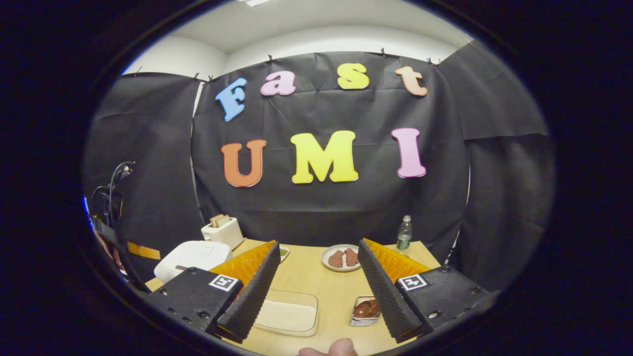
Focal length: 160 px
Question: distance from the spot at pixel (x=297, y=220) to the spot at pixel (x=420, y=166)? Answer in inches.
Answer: 30.4 inches

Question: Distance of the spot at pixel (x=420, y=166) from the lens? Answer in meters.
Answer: 0.749 meters

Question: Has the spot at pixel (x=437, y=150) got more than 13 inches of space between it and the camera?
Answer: Yes

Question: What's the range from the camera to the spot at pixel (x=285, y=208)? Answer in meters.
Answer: 0.877 meters

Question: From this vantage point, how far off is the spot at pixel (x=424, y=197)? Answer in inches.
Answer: 29.8 inches

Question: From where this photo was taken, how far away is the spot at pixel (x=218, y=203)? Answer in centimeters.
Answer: 90.5 centimeters

